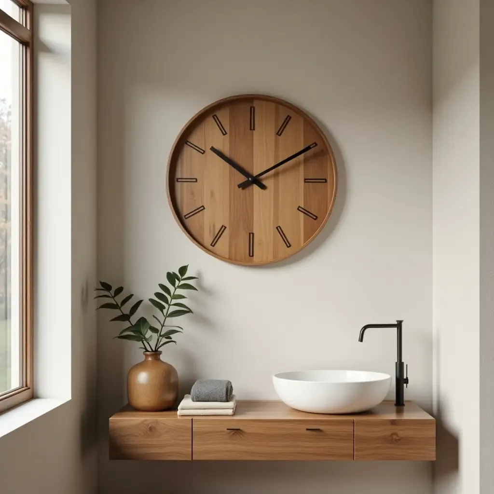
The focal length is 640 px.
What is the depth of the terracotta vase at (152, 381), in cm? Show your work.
Edges: (152, 351), (152, 411)
True size ≈ 23.3 cm
Size in the image = 411 - 351 = 60 px
Depth = focal length * true size / size in the image = 640 * 23.3 / 60 = 248.5 cm
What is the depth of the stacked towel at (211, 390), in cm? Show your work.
Edges: (190, 390), (232, 391)
True size ≈ 16.0 cm
Size in the image = sqrt((232 - 190)^2 + (391 - 390)^2) = 42 px
Depth = focal length * true size / size in the image = 640 * 16.0 / 42 = 243.8 cm
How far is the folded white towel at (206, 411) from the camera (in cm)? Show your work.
Edges: (177, 411), (234, 411)
True size ≈ 21.7 cm
Size in the image = 234 - 177 = 57 px
Depth = focal length * true size / size in the image = 640 * 21.7 / 57 = 243.6 cm
